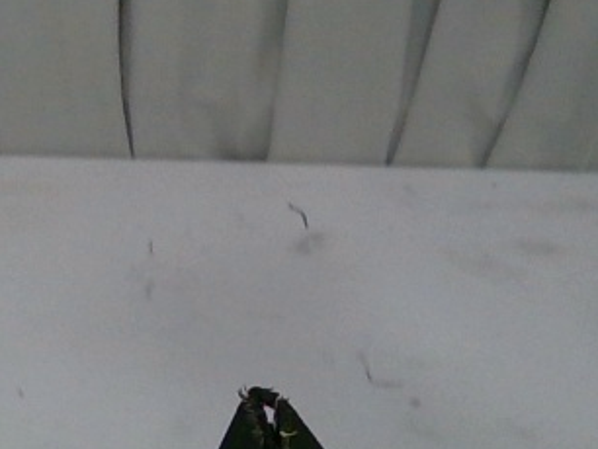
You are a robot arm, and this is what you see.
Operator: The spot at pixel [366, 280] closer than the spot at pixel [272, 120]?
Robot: yes
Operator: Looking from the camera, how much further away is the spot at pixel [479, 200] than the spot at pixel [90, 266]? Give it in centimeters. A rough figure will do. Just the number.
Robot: 14
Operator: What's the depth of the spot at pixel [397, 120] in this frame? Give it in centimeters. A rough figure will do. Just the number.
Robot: 69
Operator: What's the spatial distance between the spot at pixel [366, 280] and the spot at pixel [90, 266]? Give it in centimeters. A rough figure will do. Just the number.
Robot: 20
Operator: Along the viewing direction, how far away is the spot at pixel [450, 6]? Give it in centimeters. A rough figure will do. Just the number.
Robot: 61
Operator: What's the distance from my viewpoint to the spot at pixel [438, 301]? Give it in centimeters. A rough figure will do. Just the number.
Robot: 56
